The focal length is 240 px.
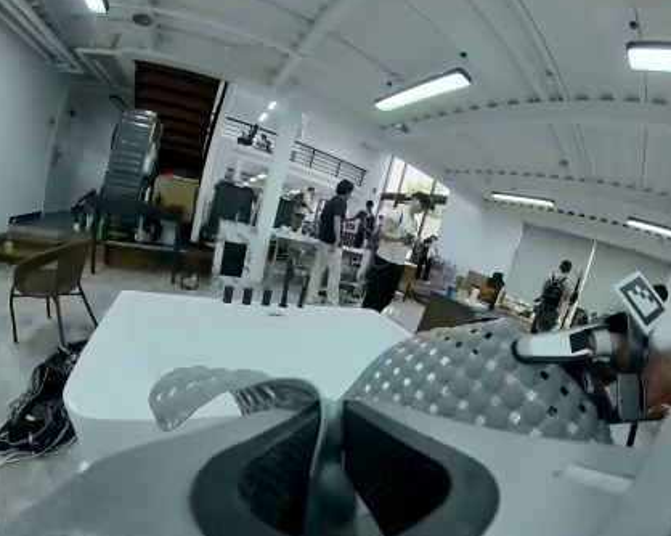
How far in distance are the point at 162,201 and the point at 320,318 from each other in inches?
104.66

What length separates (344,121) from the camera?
11.307 ft

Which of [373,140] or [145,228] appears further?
[373,140]

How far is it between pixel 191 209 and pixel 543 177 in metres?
5.262

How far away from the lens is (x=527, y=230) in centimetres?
493.4

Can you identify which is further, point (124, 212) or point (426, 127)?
point (426, 127)

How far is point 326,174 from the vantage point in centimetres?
693.9

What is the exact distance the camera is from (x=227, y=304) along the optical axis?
1.120 meters

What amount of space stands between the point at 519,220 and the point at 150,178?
7.207 m

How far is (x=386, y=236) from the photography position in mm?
2338

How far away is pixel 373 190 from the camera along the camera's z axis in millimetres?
6797

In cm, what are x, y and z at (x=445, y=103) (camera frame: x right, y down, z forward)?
(132.4, -199.9, 251.3)

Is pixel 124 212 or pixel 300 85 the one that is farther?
pixel 300 85

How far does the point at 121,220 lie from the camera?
2433mm

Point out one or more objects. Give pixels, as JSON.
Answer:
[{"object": "bath mat", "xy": [488, 379]}]

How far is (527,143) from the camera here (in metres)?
2.556

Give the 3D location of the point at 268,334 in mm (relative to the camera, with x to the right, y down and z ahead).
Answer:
(-274, 272, 949)

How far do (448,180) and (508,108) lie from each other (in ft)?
9.492
